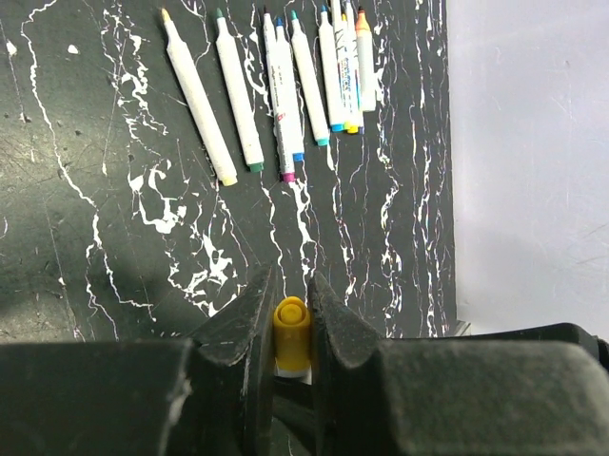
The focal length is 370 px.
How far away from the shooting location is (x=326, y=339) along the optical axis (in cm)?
8.0

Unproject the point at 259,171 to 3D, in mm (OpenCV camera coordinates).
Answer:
(-30, -46, 290)

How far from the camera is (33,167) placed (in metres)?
0.178

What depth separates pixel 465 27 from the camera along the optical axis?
593mm

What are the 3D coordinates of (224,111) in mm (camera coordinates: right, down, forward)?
(-52, -84, 263)

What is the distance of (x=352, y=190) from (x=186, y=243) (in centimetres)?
20.4

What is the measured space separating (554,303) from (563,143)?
0.258m

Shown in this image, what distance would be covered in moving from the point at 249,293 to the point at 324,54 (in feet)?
0.946

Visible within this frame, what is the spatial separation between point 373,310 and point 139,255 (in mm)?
298

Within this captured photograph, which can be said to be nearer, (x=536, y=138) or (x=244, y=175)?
(x=244, y=175)

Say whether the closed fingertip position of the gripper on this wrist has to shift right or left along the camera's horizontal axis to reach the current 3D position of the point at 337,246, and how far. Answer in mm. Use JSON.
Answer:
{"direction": "right", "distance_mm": 41}

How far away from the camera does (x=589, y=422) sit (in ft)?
0.098

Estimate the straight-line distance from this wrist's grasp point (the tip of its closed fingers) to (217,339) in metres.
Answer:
0.073

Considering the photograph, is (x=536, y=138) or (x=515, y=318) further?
(x=515, y=318)

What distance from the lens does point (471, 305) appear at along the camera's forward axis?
0.696m

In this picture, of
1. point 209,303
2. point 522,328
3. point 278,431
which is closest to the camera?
point 209,303

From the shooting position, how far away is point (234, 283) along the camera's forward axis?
0.276 meters

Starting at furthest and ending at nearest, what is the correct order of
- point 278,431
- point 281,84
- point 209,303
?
point 278,431
point 281,84
point 209,303

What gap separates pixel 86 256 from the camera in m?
0.197

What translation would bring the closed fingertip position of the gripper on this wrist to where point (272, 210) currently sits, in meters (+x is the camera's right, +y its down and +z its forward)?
(-0.019, -0.035, 0.154)

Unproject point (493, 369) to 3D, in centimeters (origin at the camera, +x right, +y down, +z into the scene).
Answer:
(1.7, 1.2, 3.3)

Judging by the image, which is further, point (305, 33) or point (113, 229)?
point (305, 33)

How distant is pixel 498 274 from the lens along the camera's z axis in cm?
65.0

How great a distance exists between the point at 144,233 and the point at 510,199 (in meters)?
0.589

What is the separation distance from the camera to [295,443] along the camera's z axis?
1.113 ft

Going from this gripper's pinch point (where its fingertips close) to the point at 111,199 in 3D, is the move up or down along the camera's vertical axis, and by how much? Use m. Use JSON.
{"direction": "up", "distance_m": 0.036}

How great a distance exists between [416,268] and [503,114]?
29.2 cm
